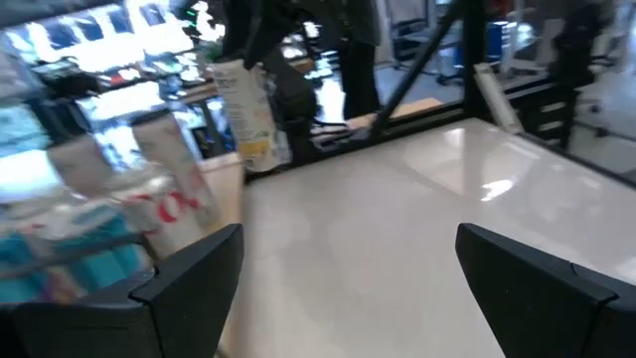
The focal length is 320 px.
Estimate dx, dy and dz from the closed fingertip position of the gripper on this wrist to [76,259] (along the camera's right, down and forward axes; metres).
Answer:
(-0.155, 0.027, 0.078)

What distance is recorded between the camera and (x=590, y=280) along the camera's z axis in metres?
0.07

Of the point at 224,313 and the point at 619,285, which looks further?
the point at 224,313

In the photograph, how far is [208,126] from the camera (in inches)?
84.92

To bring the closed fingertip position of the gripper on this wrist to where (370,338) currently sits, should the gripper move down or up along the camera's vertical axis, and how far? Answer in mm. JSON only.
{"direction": "down", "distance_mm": 131}

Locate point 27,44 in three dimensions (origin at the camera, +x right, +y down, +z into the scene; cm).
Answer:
(-288.3, -134.9, 312.8)

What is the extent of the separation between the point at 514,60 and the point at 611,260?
2.19m

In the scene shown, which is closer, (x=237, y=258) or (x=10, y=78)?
(x=237, y=258)

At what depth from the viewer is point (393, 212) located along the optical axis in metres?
0.47

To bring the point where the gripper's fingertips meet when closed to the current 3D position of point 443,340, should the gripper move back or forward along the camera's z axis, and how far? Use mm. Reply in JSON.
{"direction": "forward", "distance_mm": 181}

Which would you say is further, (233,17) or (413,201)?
(413,201)

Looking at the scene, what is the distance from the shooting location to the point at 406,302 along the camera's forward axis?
0.33 m

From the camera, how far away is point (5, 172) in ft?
11.13

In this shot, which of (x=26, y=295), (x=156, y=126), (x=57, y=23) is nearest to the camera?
(x=26, y=295)

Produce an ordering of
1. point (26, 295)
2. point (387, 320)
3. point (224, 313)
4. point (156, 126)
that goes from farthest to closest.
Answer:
point (156, 126) → point (387, 320) → point (26, 295) → point (224, 313)

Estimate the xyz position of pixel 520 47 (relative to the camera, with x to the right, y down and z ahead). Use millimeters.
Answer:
(1331, -900, 2130)

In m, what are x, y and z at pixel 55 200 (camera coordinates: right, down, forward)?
(-0.260, 0.018, 0.311)

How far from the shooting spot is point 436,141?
63.1 centimetres

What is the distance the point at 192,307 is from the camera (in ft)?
0.24

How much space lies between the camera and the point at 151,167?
0.33 m

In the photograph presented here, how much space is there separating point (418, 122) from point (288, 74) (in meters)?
0.28

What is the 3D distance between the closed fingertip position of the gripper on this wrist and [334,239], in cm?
33.9

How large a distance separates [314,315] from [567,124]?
2.224 feet

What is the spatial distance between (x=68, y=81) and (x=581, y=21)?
419.8 centimetres

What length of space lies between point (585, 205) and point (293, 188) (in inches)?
16.84

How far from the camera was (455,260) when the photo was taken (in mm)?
370

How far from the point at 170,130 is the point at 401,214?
0.32 meters
